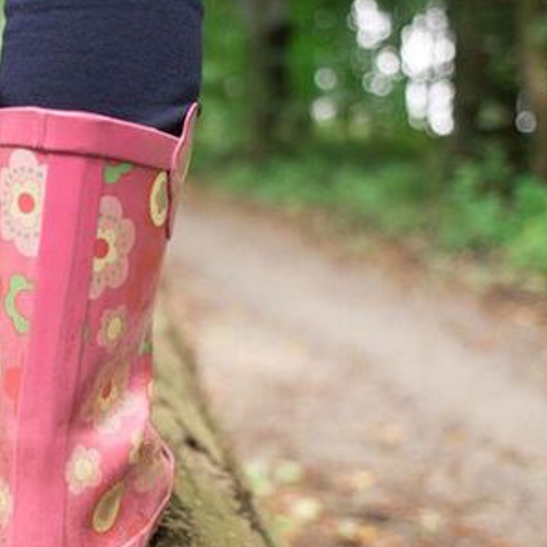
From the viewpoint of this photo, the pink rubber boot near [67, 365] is 63.4 cm away.
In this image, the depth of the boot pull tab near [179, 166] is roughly 65.6 cm.
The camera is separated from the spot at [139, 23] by 64.2 cm.
